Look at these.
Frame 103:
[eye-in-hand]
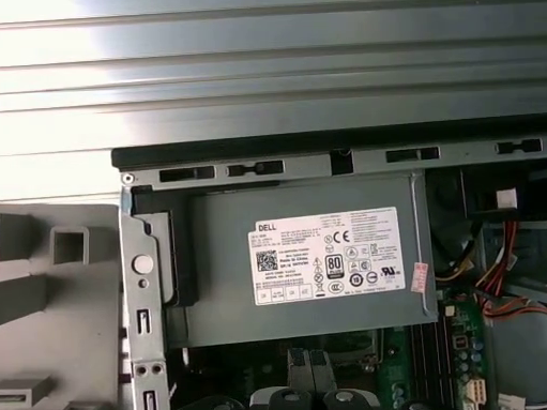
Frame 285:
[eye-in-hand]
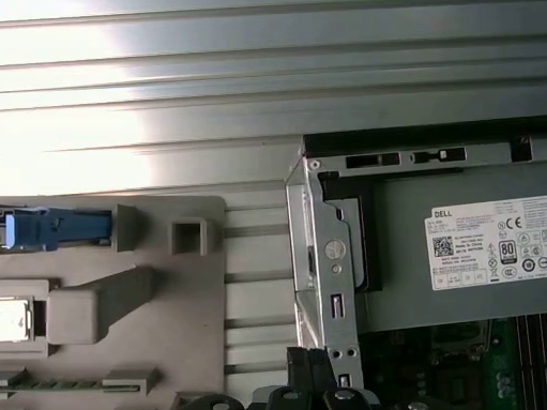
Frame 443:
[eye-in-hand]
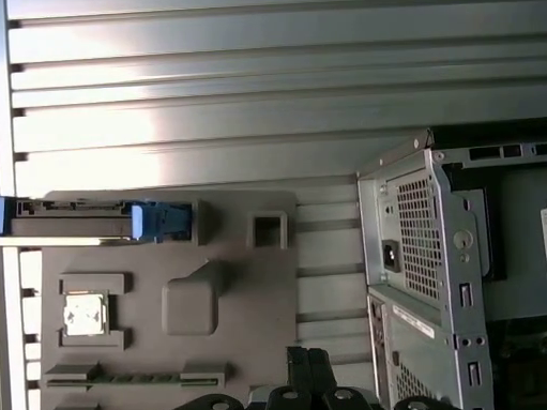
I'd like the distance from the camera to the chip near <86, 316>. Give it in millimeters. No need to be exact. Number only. 350
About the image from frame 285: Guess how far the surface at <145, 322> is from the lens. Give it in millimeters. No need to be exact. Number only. 364
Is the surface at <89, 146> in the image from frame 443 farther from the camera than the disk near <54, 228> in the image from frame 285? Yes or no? Yes.
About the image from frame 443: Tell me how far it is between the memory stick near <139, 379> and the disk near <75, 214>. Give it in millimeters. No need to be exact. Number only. 191
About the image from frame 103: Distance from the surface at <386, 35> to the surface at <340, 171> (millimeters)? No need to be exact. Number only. 230
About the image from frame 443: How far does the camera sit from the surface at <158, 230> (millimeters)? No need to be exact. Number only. 231
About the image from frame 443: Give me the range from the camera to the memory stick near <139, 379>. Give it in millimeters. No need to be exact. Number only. 349
